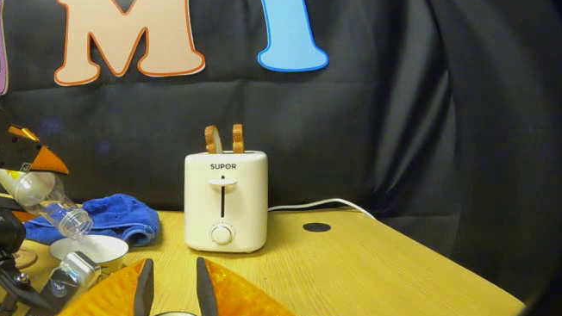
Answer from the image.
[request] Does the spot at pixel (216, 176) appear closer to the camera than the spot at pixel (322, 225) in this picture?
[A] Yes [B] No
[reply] A
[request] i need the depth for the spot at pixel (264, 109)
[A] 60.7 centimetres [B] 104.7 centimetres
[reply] A
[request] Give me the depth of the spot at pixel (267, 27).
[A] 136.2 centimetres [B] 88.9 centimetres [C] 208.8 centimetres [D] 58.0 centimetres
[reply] D
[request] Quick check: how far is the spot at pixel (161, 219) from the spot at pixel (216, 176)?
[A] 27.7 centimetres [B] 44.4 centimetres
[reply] A
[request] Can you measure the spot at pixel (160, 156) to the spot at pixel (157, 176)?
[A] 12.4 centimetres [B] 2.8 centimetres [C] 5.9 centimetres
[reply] C
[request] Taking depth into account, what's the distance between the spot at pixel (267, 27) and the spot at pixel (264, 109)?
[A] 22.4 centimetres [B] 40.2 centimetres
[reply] A
